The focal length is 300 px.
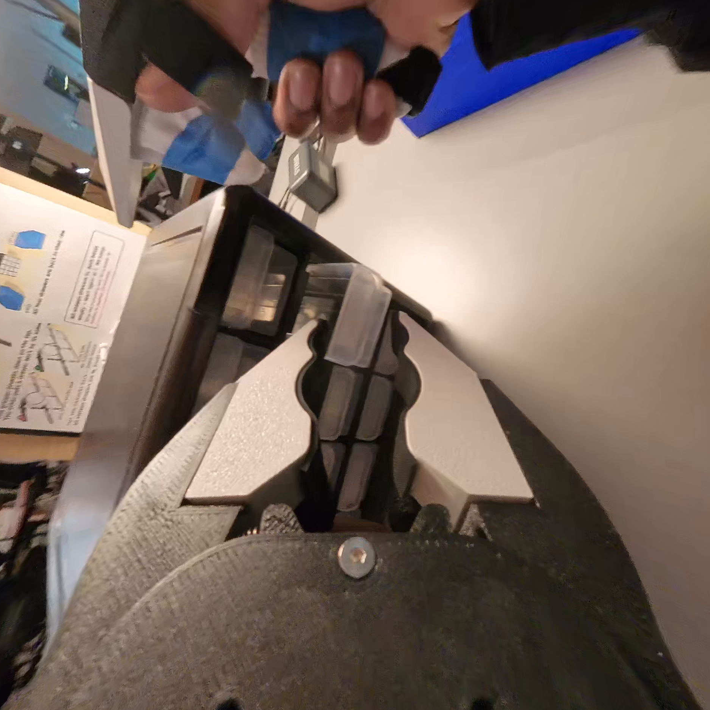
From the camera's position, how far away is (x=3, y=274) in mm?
364

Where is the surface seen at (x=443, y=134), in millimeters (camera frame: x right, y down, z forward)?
(102, -255, 347)

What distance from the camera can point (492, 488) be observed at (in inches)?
2.55

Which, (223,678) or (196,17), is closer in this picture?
(223,678)

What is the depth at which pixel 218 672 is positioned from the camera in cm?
4.0

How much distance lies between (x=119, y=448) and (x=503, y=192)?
0.35 meters

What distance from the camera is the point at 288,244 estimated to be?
0.18 meters

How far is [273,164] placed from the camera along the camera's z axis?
66.9cm

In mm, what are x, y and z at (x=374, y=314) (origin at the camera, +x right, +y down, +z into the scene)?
(11, -22, 166)

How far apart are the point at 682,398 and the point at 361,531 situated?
250 mm

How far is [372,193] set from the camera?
0.41 meters

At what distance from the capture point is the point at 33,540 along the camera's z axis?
3143 millimetres

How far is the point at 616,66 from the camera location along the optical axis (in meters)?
0.24

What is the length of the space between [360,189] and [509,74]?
203 millimetres

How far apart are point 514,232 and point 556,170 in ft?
0.19

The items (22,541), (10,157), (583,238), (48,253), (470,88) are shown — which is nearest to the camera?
(583,238)

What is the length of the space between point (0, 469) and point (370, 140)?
6.20 m

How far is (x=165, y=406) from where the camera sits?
142 millimetres

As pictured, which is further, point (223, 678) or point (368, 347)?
point (368, 347)

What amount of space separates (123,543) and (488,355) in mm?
259

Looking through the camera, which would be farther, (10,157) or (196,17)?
(10,157)

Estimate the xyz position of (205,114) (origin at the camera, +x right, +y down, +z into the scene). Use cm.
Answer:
(-6.5, -10.4, 13.0)

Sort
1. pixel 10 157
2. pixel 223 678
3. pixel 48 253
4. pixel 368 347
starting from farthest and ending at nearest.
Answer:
pixel 10 157
pixel 48 253
pixel 368 347
pixel 223 678
